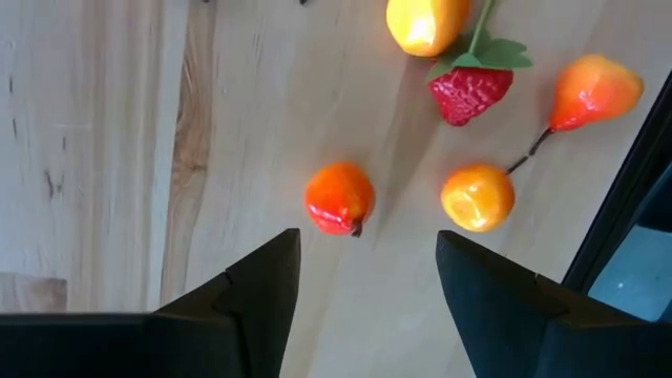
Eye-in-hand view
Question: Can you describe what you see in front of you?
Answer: I see several small fruits, mostly orange and yellow with one red berry, scattered on a pale wood-grain surface. My two dark gripper fingers reach in from the bottom of the view. Part of a black-edged object with a bluish area shows at the right side.

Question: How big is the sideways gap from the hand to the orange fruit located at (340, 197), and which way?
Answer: left: 0.9 cm

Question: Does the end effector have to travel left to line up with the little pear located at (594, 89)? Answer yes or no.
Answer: no

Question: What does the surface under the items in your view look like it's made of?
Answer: Wood, or a wood-look material

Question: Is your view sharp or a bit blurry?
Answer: A bit blurry

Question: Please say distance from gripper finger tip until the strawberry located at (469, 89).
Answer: ~7.7 cm

